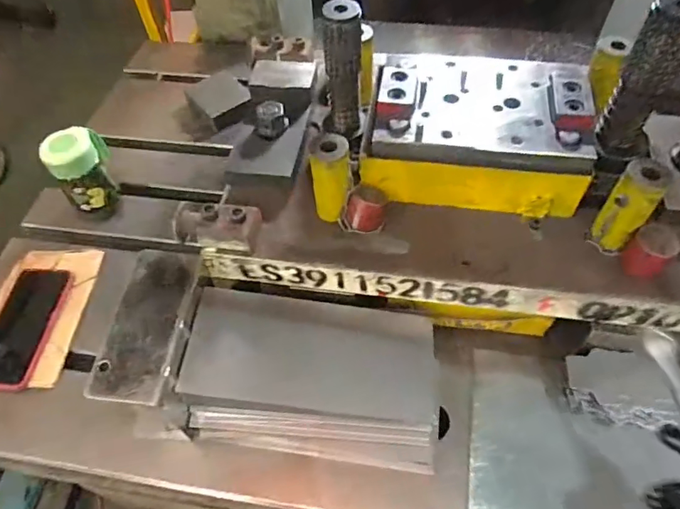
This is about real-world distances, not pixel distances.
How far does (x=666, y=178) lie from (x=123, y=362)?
0.540 metres

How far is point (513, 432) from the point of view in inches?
22.35

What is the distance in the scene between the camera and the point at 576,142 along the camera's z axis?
0.500 metres

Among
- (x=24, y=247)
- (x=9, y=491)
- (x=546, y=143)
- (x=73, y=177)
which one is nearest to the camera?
(x=546, y=143)

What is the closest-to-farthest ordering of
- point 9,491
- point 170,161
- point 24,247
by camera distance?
point 24,247
point 170,161
point 9,491

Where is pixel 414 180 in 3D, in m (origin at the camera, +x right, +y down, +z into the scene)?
(0.081, -0.081, 0.549)

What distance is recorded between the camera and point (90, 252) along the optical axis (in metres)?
0.711

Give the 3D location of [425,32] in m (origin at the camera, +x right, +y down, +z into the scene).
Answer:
(0.238, -0.618, 1.394)

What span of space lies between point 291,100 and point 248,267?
243mm

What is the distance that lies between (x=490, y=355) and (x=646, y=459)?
0.600 ft

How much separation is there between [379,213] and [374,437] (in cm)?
24.1

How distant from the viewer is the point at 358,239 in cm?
56.0

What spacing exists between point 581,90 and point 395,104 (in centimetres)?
19.5

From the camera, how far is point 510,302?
53.2cm

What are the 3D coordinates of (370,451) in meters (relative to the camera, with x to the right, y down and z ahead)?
(0.033, 0.212, 0.541)

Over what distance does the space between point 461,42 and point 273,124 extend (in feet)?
2.907

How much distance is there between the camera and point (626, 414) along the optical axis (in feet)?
1.724

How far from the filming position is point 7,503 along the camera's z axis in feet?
4.106

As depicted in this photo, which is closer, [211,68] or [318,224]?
[318,224]

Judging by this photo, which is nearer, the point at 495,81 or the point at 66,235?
the point at 495,81

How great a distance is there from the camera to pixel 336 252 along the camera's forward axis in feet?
1.838

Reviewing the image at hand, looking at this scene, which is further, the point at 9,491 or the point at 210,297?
the point at 9,491

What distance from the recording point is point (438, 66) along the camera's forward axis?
1.923 feet
